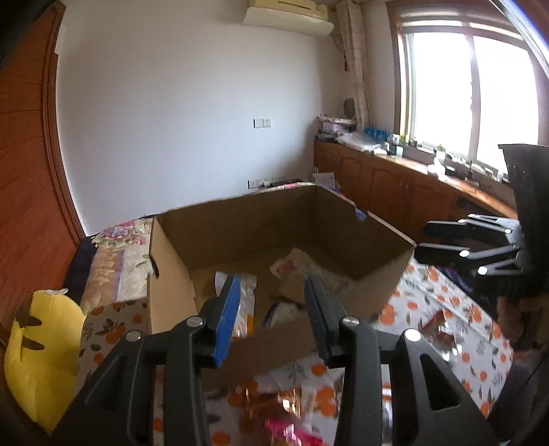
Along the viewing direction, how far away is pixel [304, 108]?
Approx. 1.88 metres
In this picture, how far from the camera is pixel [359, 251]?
Approx. 0.32 metres
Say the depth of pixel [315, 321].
Approx. 0.09 metres
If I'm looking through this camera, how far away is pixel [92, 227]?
Approx. 1.50 metres
